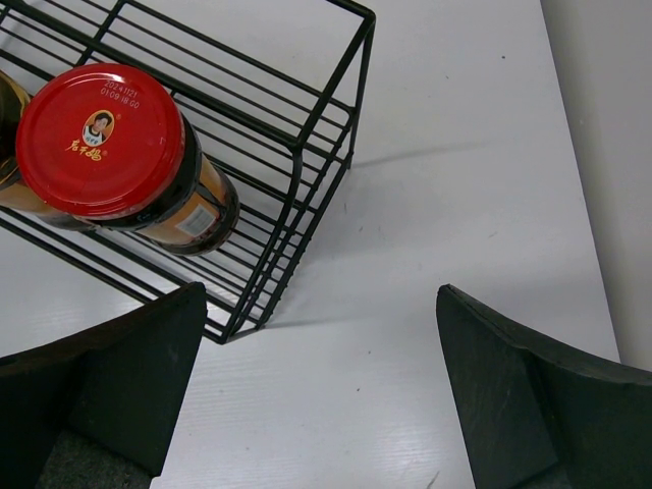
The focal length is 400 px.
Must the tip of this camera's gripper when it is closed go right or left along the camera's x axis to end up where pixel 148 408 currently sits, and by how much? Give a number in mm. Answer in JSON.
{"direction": "left", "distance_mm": 44}

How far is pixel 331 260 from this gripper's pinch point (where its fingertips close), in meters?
0.281

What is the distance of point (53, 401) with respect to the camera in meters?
0.072

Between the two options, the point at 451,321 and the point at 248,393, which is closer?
the point at 451,321

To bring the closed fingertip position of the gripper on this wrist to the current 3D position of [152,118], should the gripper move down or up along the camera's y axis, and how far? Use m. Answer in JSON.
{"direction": "up", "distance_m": 0.069}

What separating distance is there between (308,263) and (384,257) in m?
0.082

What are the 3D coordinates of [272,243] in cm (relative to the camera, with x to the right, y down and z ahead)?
(-3.9, 0.2, 25.1)

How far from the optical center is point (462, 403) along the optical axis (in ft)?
0.389

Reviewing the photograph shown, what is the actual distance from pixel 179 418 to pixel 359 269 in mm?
240

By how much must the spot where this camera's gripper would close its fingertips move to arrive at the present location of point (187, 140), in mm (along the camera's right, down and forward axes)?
(-58, -63, 25)

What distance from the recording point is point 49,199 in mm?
155

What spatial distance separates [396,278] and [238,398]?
0.676 ft

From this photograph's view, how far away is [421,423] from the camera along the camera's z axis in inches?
16.11

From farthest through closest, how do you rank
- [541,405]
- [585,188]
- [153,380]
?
[585,188]
[153,380]
[541,405]

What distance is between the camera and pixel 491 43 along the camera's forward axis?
1.533ft

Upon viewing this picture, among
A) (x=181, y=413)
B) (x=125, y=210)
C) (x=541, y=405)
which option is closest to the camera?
(x=541, y=405)

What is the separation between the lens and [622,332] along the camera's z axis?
0.426 metres

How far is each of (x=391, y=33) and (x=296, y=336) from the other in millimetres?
364

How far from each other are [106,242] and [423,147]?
0.361 metres

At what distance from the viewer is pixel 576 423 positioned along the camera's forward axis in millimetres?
61

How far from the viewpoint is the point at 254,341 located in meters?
0.418

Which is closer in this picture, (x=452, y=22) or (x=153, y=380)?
(x=153, y=380)

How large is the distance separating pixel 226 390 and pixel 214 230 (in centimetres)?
22.5

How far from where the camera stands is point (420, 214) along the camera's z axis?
43.9 cm

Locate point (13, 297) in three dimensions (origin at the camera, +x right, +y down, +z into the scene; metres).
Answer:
(-0.341, 0.060, 0.419)

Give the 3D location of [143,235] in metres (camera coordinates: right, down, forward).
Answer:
(-0.111, -0.003, 0.230)

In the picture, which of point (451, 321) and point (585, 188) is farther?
point (585, 188)
